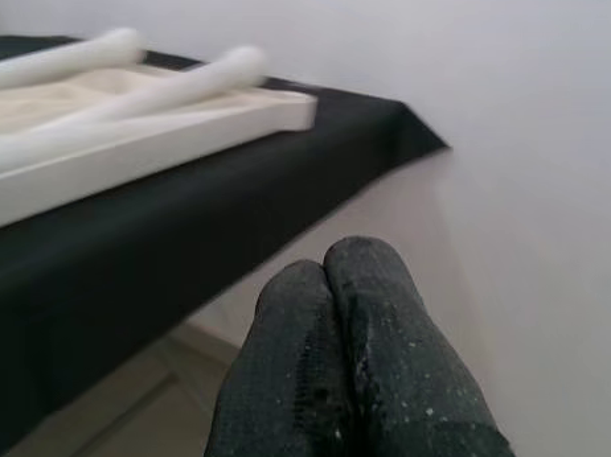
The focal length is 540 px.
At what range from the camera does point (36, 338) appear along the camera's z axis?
0.310 metres

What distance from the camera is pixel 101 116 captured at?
442 mm

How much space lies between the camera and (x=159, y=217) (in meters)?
0.386

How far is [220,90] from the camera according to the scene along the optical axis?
0.574 meters

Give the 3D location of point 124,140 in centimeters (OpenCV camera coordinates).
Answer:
(-13.8, -6.7, 40.1)

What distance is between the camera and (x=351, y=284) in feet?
0.252

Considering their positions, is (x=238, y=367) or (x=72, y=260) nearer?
(x=238, y=367)

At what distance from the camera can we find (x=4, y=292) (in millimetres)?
286

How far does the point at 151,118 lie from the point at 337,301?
404 millimetres

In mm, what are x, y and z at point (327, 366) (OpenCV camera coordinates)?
(3, 17, 65)

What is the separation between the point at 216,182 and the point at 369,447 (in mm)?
398

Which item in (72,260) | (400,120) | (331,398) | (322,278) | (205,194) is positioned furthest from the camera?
(400,120)

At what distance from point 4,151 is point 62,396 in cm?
16.0

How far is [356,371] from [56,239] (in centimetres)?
30.9

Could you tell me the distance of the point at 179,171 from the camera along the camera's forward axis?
0.454 meters

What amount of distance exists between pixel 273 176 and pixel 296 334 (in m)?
0.444

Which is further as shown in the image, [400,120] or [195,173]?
[400,120]

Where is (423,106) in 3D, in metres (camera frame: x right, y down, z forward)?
(0.171, -0.178, 0.782)

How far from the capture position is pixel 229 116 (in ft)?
1.682

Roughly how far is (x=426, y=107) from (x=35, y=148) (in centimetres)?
57.6

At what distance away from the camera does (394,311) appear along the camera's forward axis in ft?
0.232

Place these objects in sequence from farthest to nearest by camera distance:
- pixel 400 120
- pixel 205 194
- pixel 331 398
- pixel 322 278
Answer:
pixel 400 120 → pixel 205 194 → pixel 322 278 → pixel 331 398

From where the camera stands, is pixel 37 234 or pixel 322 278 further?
pixel 37 234
